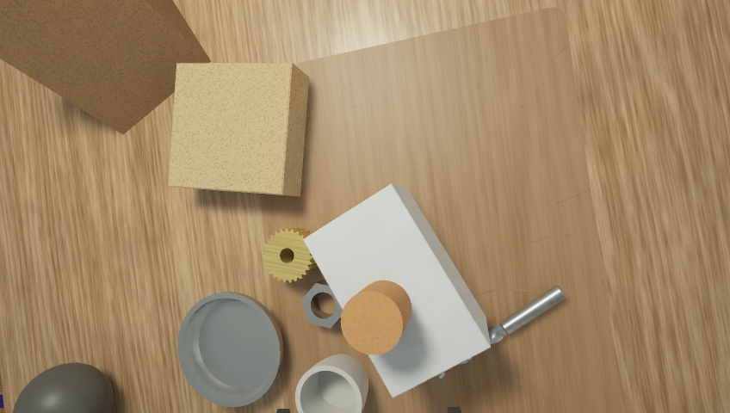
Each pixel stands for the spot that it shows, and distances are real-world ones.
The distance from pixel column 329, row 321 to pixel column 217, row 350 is 0.09 m.
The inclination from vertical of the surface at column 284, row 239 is 90°.
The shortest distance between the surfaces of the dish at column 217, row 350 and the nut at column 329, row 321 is 0.02 m.
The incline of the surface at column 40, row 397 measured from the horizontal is 37°.
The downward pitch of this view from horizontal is 77°.
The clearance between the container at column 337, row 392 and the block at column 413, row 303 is 0.03 m.
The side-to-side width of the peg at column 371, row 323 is 0.03 m.
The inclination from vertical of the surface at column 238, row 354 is 90°.
